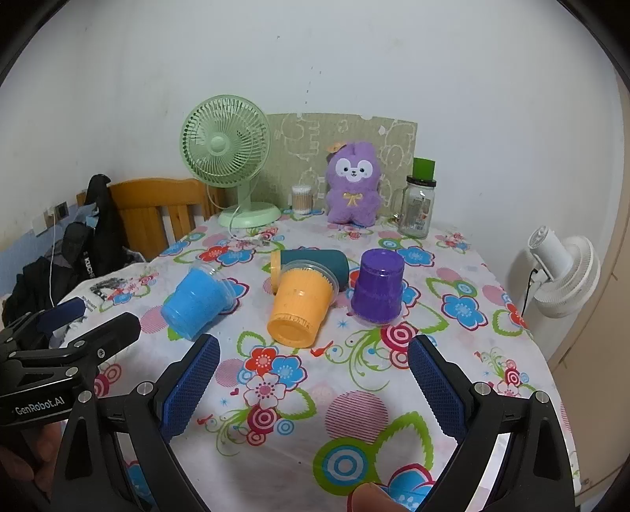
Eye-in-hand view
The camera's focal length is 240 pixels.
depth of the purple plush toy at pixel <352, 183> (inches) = 22
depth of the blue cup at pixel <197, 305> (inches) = 10
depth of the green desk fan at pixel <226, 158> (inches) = 18
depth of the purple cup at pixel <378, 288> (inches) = 11
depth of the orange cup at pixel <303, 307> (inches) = 10
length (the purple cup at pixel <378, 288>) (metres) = 0.09
